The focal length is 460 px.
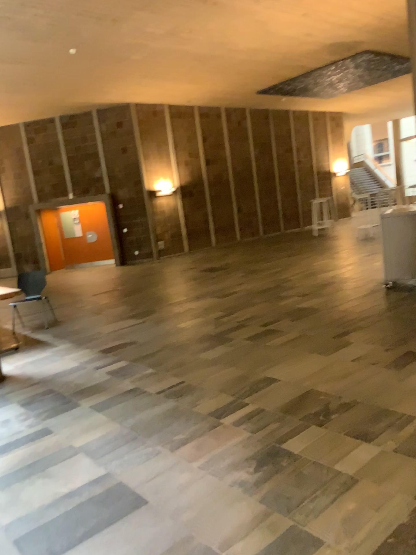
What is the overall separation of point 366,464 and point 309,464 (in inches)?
11.3

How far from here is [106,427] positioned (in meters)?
3.22

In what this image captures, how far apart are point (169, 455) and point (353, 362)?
1.82 metres

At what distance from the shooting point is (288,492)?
88.7 inches

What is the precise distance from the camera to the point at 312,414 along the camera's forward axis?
119 inches

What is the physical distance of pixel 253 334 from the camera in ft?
16.0

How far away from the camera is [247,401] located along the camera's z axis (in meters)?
3.33

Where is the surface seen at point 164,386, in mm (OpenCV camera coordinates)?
(-368, 916, 3826)

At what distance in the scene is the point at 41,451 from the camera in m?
3.02

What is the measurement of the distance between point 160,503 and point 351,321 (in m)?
3.20

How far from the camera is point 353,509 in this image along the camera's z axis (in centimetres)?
208

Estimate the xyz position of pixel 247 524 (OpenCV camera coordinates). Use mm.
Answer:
(171, 1116, 2062)

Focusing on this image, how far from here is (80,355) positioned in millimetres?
4875

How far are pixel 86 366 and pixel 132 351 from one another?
53 centimetres

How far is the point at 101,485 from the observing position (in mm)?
2520

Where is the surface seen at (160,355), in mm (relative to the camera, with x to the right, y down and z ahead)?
(-488, 801, 4621)

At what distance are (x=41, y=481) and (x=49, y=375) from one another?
1.83m
